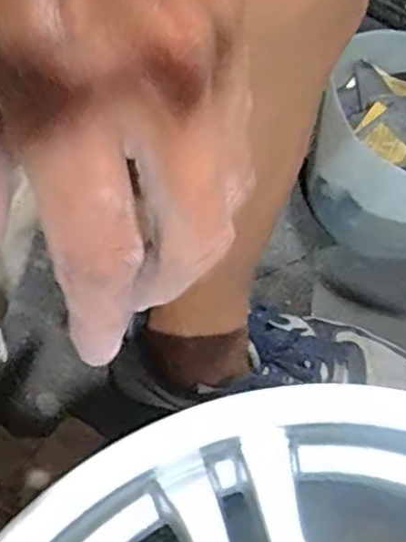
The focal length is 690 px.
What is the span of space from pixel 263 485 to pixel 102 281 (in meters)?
0.26

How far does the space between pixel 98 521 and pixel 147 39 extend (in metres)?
0.33

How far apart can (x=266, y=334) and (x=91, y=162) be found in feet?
1.33

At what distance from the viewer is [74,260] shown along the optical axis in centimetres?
15.9

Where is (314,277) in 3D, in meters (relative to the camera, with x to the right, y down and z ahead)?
(0.108, 0.006, 0.661)

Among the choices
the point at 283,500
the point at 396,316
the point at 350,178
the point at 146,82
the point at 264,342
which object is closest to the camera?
the point at 146,82

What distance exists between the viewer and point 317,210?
660 millimetres

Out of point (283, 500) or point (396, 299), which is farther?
point (396, 299)

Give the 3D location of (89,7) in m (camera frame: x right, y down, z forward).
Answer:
(-0.021, -0.050, 0.131)

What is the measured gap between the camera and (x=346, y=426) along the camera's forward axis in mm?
393

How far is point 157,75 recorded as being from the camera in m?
0.14

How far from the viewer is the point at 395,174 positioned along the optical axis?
21.14 inches

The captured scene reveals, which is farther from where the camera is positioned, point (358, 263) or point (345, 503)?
point (358, 263)

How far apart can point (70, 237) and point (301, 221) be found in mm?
544

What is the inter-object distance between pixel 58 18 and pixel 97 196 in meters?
0.04

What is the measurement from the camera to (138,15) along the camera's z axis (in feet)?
0.44

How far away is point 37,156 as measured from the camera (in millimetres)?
144

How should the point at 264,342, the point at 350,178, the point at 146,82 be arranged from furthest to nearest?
the point at 350,178 > the point at 264,342 > the point at 146,82

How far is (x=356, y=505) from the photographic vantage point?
583 mm

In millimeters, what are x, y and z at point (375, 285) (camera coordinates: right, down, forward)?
(168, 14, 662)

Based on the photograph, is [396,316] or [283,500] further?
[396,316]

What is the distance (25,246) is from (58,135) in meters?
0.38

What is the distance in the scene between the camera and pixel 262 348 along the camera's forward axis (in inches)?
20.58
